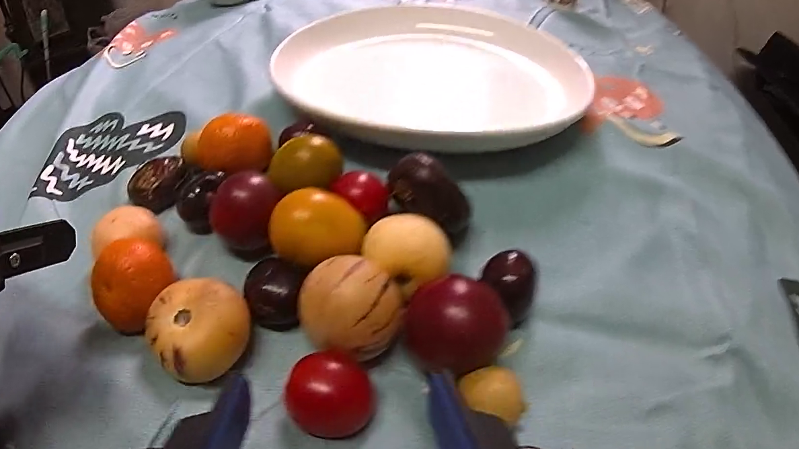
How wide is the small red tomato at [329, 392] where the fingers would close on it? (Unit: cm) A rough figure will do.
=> Around 3 centimetres
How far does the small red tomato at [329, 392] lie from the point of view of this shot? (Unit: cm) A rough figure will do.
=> Around 14 centimetres
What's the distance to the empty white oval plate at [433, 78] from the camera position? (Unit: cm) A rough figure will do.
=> Around 30 centimetres
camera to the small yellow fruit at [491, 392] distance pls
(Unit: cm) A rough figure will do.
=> Around 13 centimetres
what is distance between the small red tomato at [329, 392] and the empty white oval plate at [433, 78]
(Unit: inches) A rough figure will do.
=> Around 11 inches
